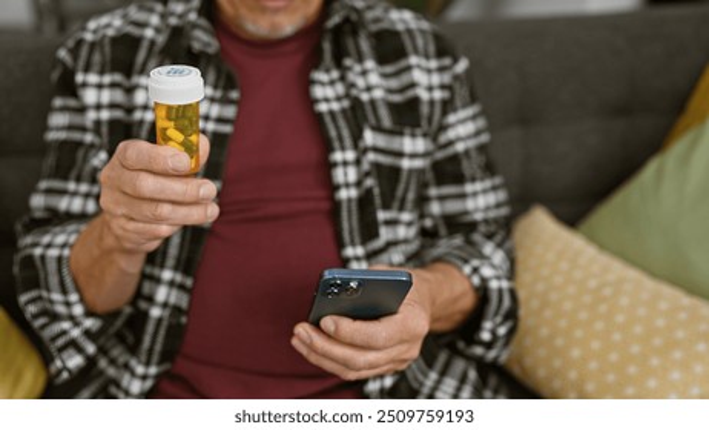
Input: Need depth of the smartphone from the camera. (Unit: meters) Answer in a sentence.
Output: By my estimate, the smartphone is 1.14m from the camera.
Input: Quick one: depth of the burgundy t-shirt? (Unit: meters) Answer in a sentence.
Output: The estimated depth of the burgundy t-shirt from the camera is 1.32m.
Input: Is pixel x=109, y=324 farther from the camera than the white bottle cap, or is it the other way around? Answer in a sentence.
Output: Out of pixel x=109, y=324 and the white bottle cap, the one further from the camera is pixel x=109, y=324.
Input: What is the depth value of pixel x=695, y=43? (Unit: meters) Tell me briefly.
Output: The z-distance from the camera to pixel x=695, y=43 is 1.59m.
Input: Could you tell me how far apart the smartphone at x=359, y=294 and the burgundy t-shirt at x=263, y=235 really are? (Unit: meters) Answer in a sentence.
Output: A string stretched from the smartphone at x=359, y=294 to the burgundy t-shirt at x=263, y=235 would measure 0.21m.
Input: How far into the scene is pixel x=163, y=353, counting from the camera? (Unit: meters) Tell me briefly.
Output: The estimated depth of pixel x=163, y=353 from the camera is 1.31m.
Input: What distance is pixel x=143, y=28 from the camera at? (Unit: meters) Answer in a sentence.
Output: Relative to the camera, pixel x=143, y=28 sits at a depth of 1.36m.
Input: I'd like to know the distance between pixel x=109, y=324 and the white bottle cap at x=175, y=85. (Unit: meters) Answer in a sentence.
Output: The segment joining pixel x=109, y=324 and the white bottle cap at x=175, y=85 has a length of 0.39m.
